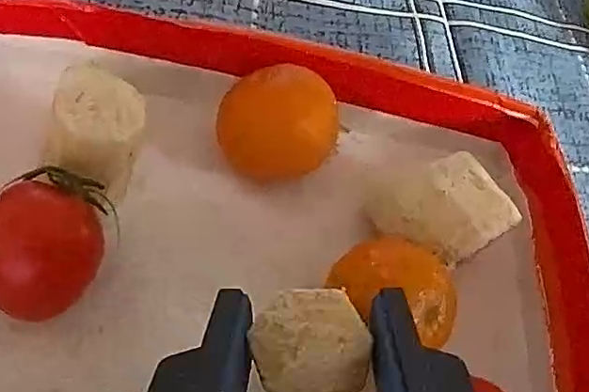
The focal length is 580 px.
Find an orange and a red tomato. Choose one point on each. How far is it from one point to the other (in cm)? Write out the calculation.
Orange: at (278, 119), depth ≈ 15.7 cm
Red tomato: at (42, 229), depth ≈ 12.1 cm
Difference in the image plane ≈ 5.8 cm
Depth difference = 15.7 - 12.1 = 3.6 cm
Straight-line distance = sqrt(difference in the image plane^2 + depth difference^2) = sqrt(5.8^2 + 3.6^2) = 6.8 cm
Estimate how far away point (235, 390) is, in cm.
9.5
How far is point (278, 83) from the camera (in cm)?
16.0
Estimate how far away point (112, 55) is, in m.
0.171
